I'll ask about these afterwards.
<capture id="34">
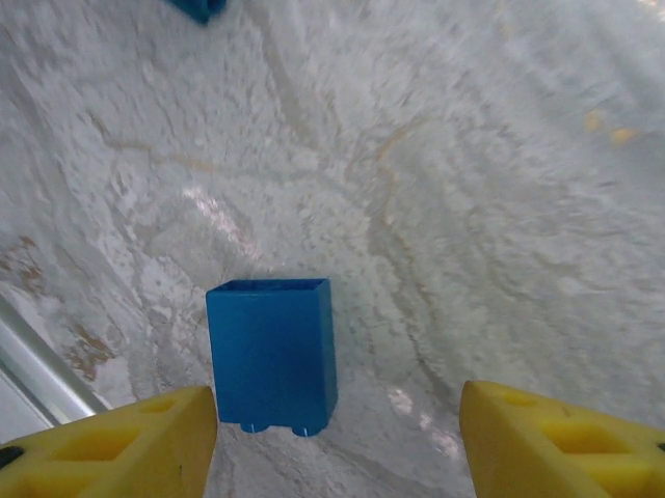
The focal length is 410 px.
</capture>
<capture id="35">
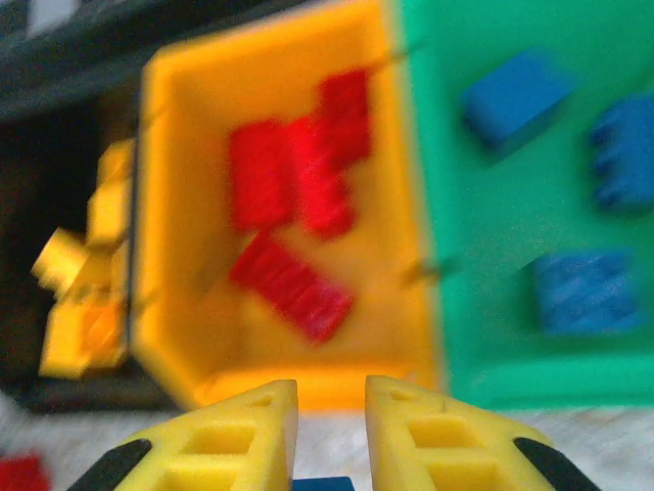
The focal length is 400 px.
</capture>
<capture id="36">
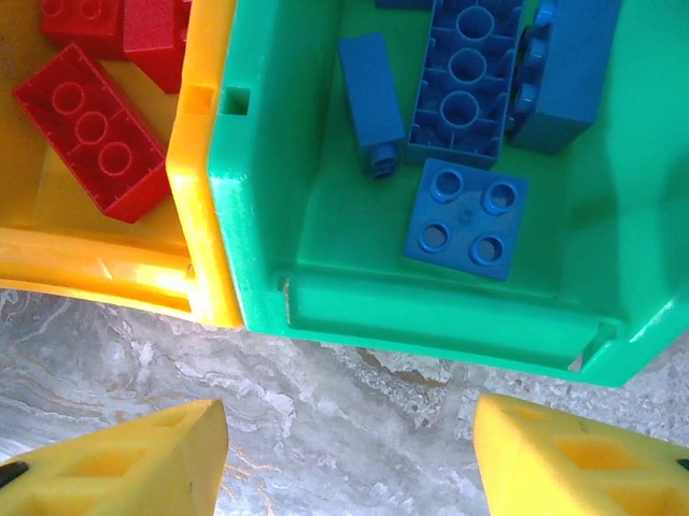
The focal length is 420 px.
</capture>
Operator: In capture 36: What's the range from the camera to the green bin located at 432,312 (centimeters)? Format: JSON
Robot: {"answer_cm": 12.3}
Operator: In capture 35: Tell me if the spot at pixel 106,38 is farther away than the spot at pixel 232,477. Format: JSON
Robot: {"answer": true}
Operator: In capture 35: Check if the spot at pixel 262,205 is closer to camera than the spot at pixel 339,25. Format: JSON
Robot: {"answer": false}
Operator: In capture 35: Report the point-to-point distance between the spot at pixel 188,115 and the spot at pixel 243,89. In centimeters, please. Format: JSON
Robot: {"answer_cm": 3.3}
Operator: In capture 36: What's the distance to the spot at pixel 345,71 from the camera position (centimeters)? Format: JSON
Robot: {"answer_cm": 14.1}
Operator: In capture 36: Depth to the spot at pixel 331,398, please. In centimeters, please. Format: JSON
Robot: {"answer_cm": 16.6}
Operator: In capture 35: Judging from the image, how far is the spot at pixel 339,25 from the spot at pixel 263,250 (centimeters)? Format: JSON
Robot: {"answer_cm": 11.8}
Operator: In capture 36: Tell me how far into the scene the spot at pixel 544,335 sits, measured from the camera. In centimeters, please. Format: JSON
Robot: {"answer_cm": 12.1}
